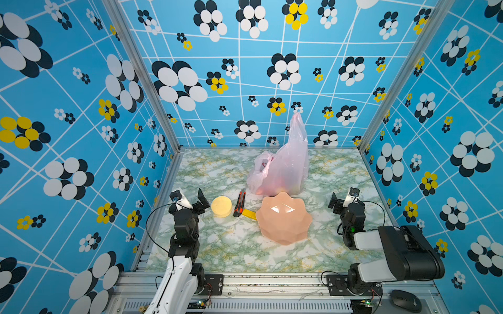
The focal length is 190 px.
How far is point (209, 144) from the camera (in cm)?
126.0
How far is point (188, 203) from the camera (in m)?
0.704
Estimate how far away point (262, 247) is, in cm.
85.0
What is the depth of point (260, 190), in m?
0.960
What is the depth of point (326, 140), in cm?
123.5
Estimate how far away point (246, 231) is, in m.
0.894
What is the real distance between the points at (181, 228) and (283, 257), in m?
0.463
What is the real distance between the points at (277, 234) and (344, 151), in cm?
69.8
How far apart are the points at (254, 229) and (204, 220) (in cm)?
24.4
